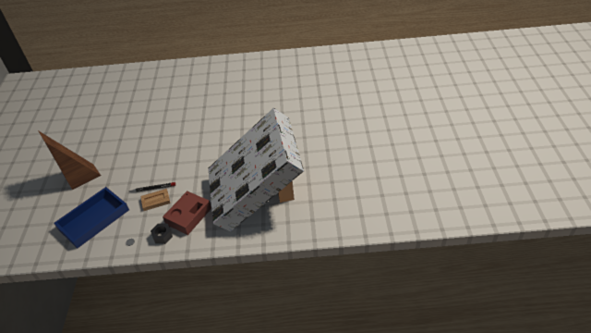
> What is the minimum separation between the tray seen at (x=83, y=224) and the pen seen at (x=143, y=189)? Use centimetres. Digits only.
3.0
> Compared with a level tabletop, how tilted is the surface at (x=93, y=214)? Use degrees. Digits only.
0
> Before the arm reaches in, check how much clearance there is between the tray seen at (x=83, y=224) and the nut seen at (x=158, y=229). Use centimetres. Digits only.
10.0
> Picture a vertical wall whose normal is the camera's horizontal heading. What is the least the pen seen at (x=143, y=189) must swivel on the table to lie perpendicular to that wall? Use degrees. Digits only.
85
